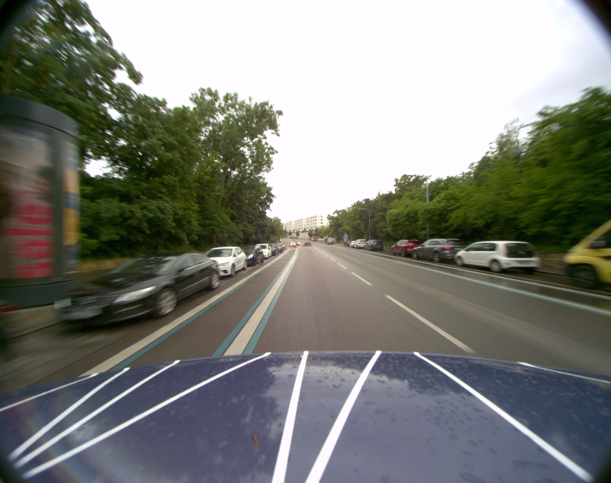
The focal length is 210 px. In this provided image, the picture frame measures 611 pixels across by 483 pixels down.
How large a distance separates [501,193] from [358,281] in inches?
466

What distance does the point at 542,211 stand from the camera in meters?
10.9

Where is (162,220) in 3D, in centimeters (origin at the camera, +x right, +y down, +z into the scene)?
(-888, -146, 1320)

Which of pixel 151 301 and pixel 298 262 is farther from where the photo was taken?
pixel 298 262

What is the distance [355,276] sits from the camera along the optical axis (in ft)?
32.1

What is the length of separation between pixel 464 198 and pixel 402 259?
23.6 feet

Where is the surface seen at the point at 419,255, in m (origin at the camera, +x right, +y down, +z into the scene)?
(8.87, 0.89, 16.80)

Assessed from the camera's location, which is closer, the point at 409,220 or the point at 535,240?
the point at 535,240

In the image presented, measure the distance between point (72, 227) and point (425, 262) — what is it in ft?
60.1

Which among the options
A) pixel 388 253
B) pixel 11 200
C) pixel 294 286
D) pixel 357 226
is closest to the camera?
pixel 11 200

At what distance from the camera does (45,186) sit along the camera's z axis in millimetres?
5145

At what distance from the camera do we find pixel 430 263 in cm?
1525

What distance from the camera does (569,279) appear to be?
6.85 meters

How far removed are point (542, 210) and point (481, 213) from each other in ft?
9.45

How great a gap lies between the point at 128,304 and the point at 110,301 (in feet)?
0.91

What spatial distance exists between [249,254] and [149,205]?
6505mm

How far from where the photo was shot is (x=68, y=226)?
18.5 ft

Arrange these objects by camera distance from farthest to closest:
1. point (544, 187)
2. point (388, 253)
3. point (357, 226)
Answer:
point (357, 226) > point (388, 253) > point (544, 187)

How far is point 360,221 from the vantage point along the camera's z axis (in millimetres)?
56516

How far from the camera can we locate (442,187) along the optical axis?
22.8 m

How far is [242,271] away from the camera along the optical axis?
12725mm

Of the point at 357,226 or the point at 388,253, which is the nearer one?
the point at 388,253

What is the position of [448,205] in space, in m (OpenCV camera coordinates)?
(12.08, -3.28, 18.27)
